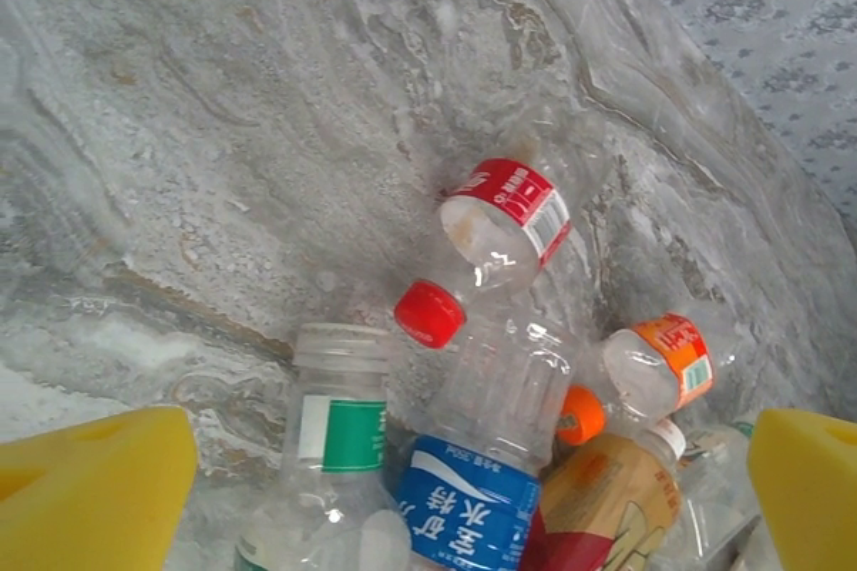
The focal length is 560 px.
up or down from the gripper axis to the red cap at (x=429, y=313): down
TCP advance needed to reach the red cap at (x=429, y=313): 14.4 cm
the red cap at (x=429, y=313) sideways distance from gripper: 1.8 cm to the left
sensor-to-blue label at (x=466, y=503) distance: 23.8 cm
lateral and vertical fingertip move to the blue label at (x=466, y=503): 0.1 cm to the left, 13.6 cm down
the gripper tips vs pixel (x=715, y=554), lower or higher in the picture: higher
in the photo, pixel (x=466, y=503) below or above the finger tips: below
